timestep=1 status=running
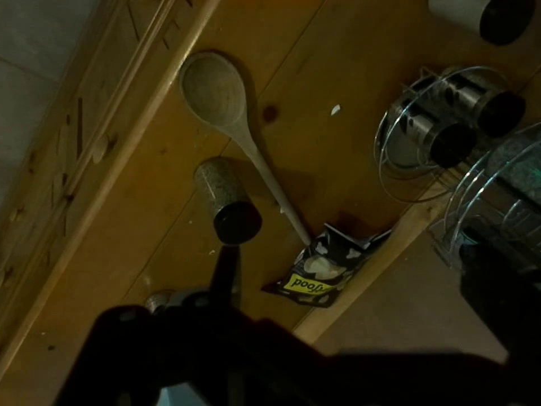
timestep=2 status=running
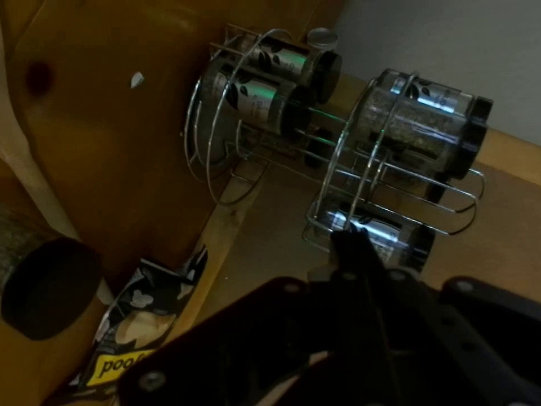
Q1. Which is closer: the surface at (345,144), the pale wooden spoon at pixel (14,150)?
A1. pale wooden spoon at pixel (14,150)

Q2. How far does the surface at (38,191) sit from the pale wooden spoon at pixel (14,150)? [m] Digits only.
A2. 0.032

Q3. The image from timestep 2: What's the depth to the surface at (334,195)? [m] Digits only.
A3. 0.336

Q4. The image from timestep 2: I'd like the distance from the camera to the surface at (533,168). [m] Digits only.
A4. 0.457

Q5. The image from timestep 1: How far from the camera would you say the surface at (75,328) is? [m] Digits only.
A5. 0.530

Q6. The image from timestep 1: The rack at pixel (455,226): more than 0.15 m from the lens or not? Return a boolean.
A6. True

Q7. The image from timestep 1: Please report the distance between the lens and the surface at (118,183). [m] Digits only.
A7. 0.419

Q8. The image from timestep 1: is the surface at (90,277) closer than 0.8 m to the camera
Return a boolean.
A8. True

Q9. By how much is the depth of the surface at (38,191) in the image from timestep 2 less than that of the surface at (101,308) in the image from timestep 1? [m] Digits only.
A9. 0.284

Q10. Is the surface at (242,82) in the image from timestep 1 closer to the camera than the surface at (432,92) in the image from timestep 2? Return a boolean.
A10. False

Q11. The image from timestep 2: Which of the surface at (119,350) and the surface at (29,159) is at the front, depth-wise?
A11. surface at (29,159)

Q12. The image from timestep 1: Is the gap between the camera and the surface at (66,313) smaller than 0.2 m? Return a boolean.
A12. False

